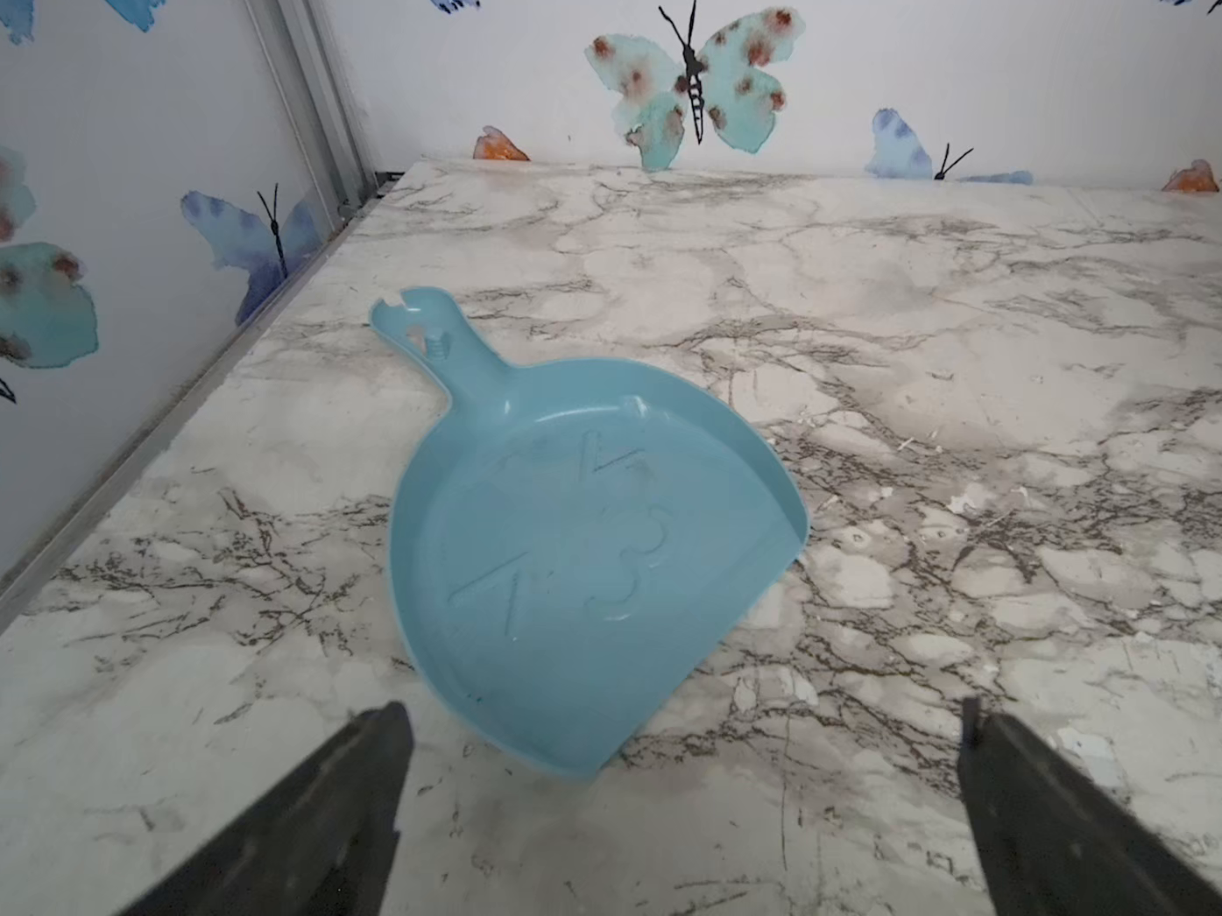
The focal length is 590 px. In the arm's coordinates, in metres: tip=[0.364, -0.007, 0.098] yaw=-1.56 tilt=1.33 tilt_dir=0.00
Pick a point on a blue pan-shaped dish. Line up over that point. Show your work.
Blue pan-shaped dish: at (599, 516)
Going straight down, the gripper lands at: (669, 884)
Offset right in the picture ≈ -0.029 m
Offset up in the picture ≈ 0.106 m
Picture right, in the arm's axes = (cos(yaw), sin(yaw)) = (cos(-1.56), sin(-1.56)) = (0.011, -1.000)
Picture up, in the arm's axes = (-sin(yaw), cos(yaw)) = (1.000, 0.011)
Move = offset right * picture right + offset up * picture up = -0.029 * (0.011, -1.000) + 0.106 * (1.000, 0.011) = (0.106, 0.030) m
New position = tip + move = (0.364, -0.007) + (0.106, 0.030) = (0.470, 0.023) m
Distance to move = sqrt(0.106^2 + 0.030^2) = 0.110 m
Lined up before moving (within 0.02 m)? 0.110 >= 0.02, so no
